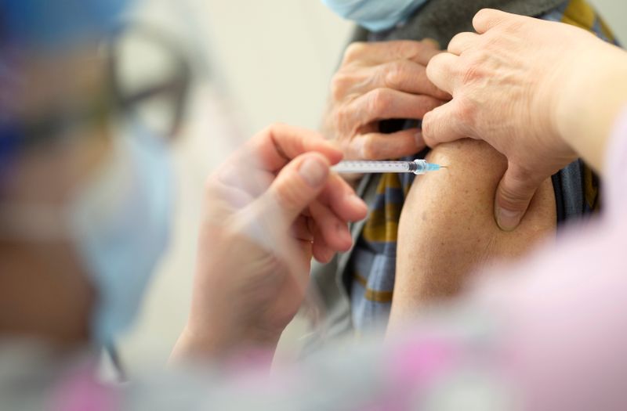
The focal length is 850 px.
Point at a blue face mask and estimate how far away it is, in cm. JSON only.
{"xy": [123, 228], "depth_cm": 43.1}
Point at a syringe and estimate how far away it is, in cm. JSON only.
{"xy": [386, 167], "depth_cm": 63.1}
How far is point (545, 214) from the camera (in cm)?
63.0
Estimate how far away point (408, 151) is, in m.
0.677
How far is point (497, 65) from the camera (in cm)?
58.8
